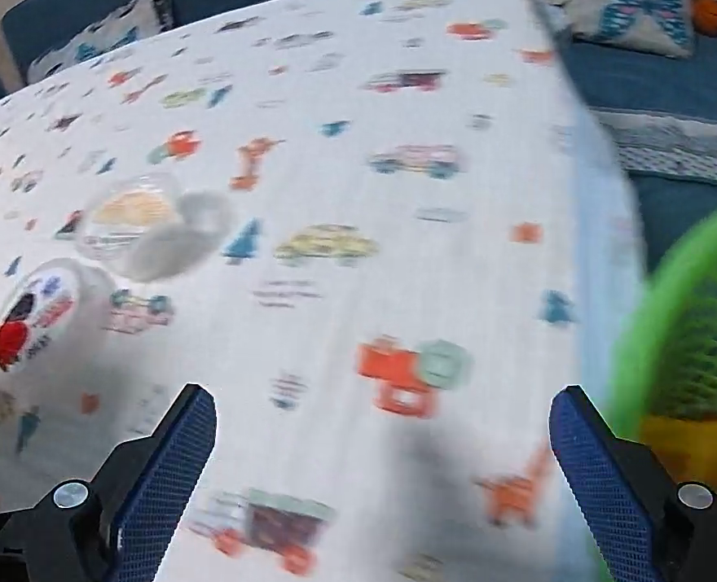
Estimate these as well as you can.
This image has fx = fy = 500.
Q: How much farther off is pixel (191, 279) than pixel (449, 400) (cm)?
A: 7.4 cm
Q: What is the distance between the strawberry cup @ (41, 323) and the yellow-lid cup @ (151, 225), measured point to point (cm)?
A: 8.8 cm
Q: Compare the depth of pixel (15, 4) and the yellow-lid cup @ (151, 225); which is closer to the camera?
A: the yellow-lid cup @ (151, 225)
Q: depth from camera for the strawberry cup @ (41, 323)
(Unit: cm)
A: 24.7 cm
